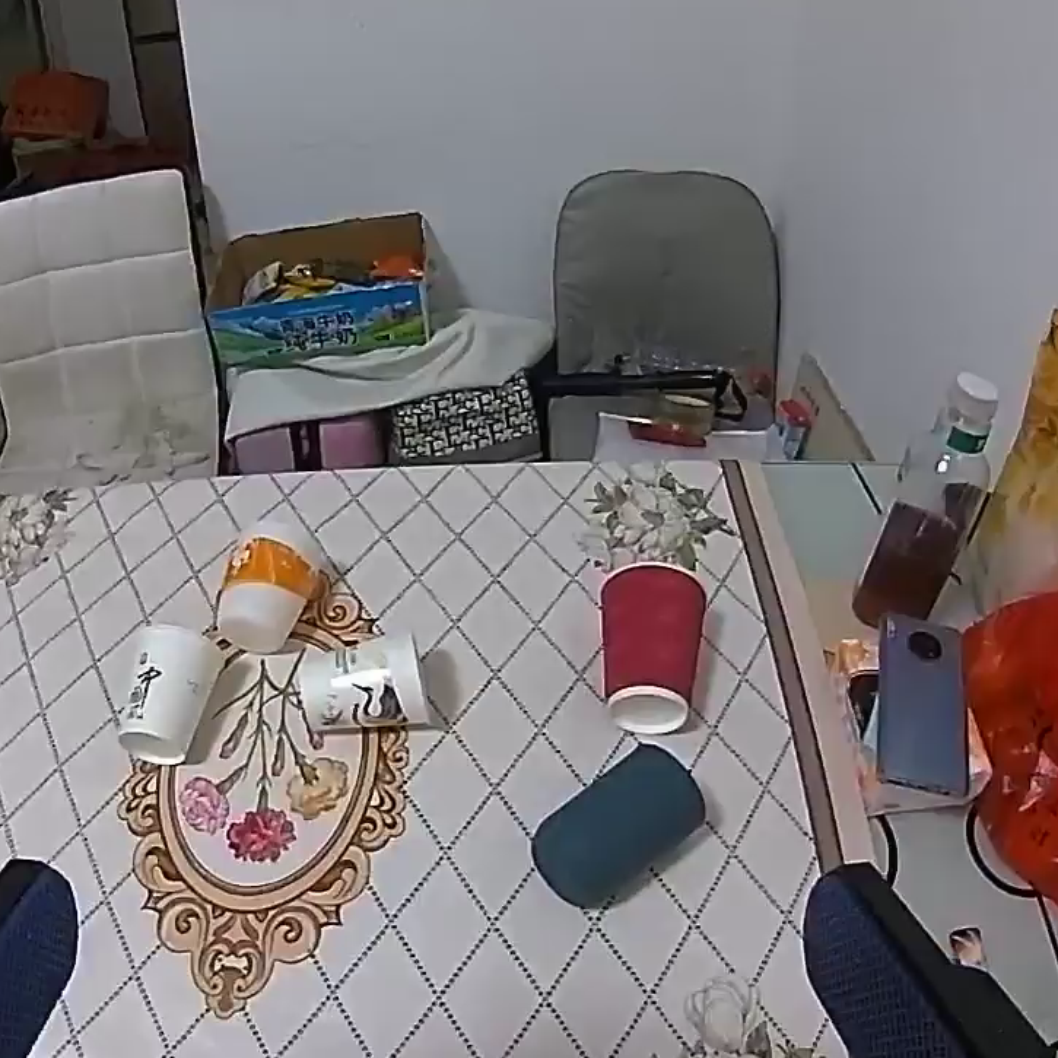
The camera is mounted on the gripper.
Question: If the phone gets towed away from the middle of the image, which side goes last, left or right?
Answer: Left

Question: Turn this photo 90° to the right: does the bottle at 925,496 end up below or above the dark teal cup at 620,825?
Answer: Below

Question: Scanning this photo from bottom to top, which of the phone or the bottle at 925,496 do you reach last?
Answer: The bottle

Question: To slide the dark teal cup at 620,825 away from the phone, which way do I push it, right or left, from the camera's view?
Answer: Left

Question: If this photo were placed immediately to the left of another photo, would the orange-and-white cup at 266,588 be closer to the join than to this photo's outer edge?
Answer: No

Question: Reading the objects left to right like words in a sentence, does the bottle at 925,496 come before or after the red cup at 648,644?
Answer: After

